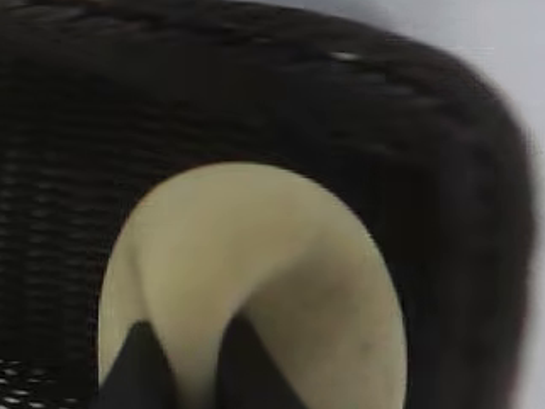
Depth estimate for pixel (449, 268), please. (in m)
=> About 0.198 metres from the camera.
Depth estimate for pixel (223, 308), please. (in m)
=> About 0.112 metres from the camera.
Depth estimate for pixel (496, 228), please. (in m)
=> About 0.193 metres from the camera.
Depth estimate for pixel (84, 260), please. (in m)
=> About 0.359 metres from the camera.
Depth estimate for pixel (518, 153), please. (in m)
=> About 0.194 metres from the camera.
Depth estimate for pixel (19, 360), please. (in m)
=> About 0.370 metres from the camera.
